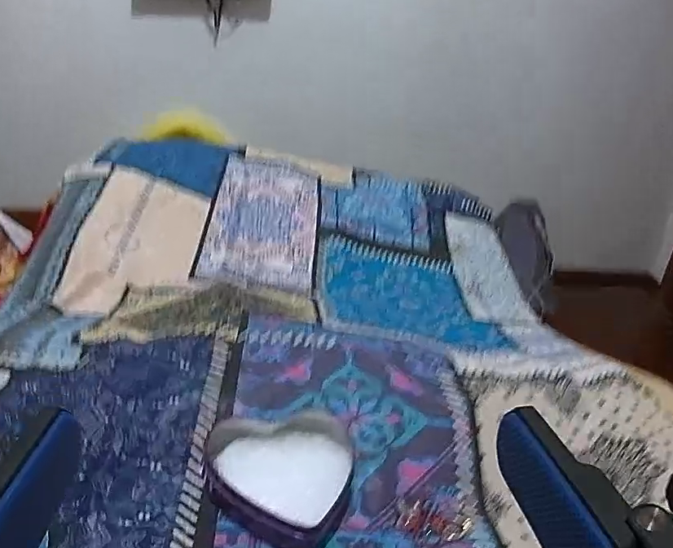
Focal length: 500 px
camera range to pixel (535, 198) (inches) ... 70.9
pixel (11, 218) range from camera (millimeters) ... 897
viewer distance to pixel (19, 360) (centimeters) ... 39.8
